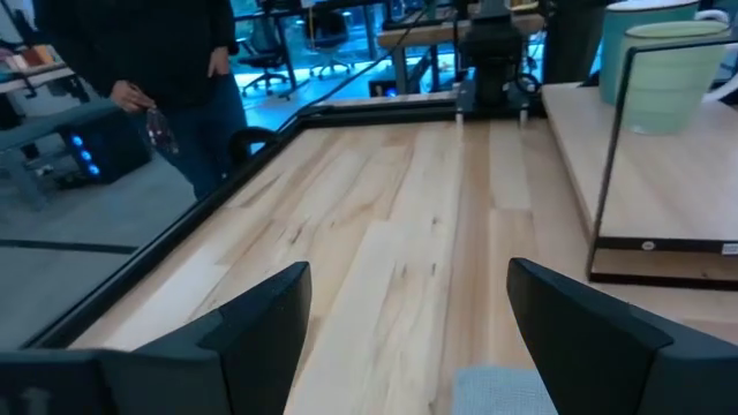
If I want the fingers aimed exactly at the light green mug at pixel x=672, y=74, how do I shift them without going forward? [inches] Number only. Positive means left and down.
Answer: -11.3, -2.3
How far forward, along the gripper's axis, is the light green mug at pixel x=672, y=74 from the tips of the jaws? [inches] Number only.
Answer: 11.7
Figure out the distance from the fingertips to the grey cloth at pixel x=496, y=391. [inches] Number only.
Answer: 5.9
